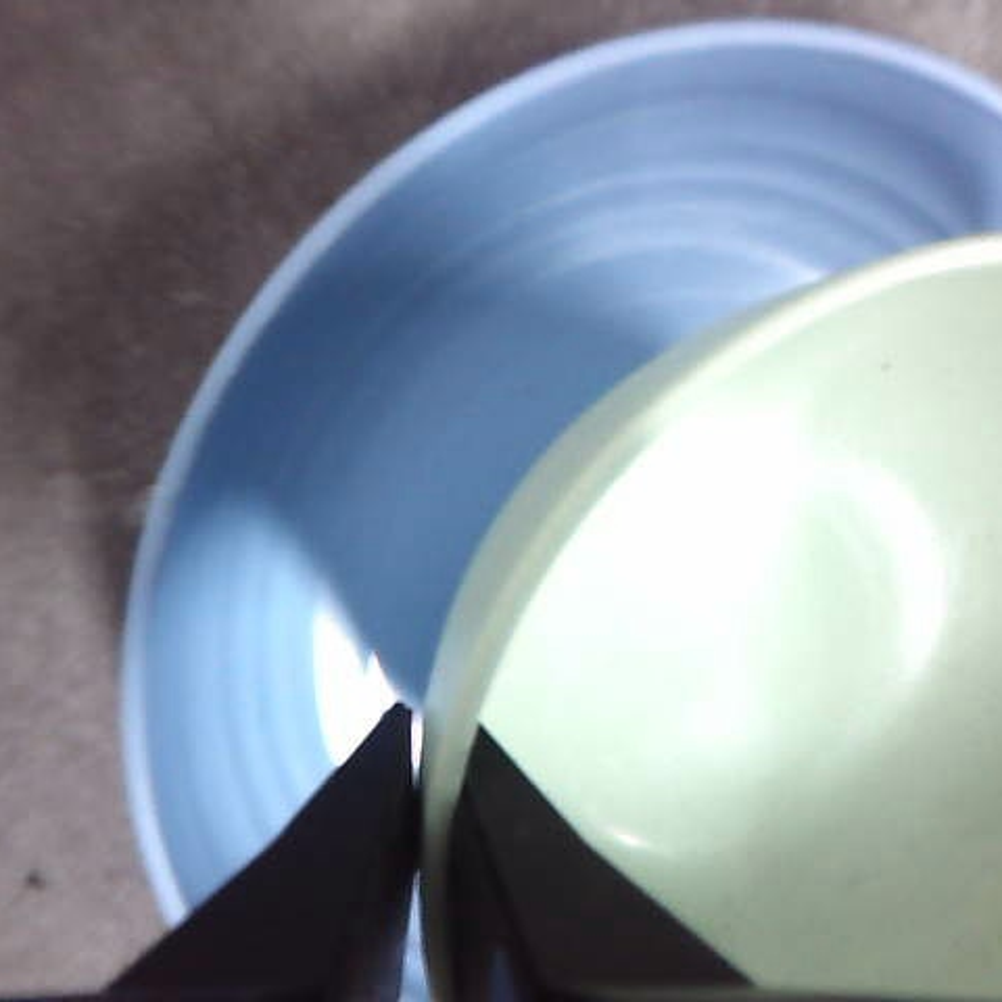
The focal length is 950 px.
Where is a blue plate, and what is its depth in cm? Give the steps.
Pixel: (656, 182)
Opposite edges: (125, 659), (919, 51)
Span in pixels = √((919 - 125)² + (659 - 51)²) = 1000 px
Actual span ≈ 15.5 cm
Distance = focal length × actual span / span in pixels = 950 × 15.5 / 1000 = 14.7 cm
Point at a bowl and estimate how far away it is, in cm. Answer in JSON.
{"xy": [762, 625], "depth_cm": 17.0}
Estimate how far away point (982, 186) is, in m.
0.165
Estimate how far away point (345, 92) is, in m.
0.154
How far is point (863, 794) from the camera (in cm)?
17.1
